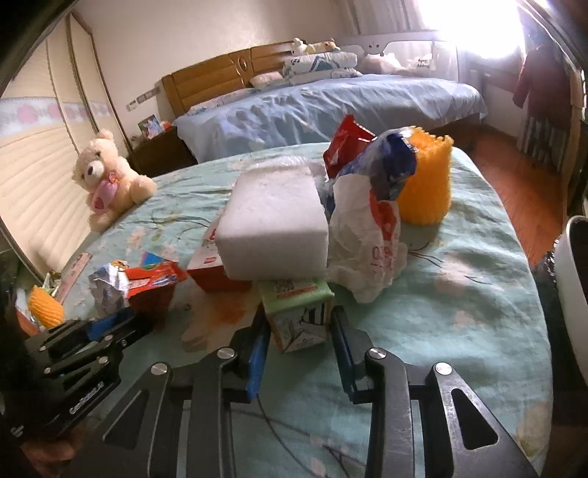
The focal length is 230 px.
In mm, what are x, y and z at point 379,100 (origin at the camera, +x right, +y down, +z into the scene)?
(270, -507, 595)

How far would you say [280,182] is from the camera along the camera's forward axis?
0.412 feet

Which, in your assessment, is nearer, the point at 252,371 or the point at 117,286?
the point at 252,371

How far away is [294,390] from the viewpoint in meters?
0.116

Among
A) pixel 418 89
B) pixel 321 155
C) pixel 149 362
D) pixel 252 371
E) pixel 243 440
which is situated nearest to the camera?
pixel 252 371

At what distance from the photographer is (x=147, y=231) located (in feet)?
0.980

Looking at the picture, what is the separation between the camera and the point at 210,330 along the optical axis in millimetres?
157

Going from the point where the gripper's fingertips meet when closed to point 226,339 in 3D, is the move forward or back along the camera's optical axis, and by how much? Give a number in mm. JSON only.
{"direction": "forward", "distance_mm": 20}

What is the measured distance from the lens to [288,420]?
4.05 inches

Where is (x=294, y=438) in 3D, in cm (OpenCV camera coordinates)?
(-0.2, 10.3, 9.4)

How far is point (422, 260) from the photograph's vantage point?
0.515ft

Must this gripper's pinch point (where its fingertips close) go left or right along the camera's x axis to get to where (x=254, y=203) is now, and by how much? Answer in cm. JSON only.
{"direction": "left", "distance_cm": 2.3}

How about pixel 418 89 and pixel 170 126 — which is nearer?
pixel 418 89

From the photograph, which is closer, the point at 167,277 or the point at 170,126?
the point at 167,277

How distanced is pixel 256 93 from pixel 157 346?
2204 millimetres

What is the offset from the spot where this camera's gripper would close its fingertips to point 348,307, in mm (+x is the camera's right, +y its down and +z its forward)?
(32, 0, 19)

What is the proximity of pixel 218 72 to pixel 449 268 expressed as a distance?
104.97 inches

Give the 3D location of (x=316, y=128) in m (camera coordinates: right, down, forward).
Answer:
(0.048, -0.329, 0.539)

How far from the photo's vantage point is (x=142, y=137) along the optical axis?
1705mm

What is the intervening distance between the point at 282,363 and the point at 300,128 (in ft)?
1.803

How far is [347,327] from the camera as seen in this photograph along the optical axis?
96mm

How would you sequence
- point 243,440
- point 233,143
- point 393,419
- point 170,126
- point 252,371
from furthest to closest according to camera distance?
point 170,126 → point 233,143 → point 243,440 → point 252,371 → point 393,419

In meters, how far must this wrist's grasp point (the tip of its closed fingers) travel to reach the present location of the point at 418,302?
0.081

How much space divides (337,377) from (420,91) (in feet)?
3.581

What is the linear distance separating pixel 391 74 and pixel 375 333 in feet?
7.581

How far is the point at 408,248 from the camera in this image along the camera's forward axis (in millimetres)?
169

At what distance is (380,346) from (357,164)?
11.5cm
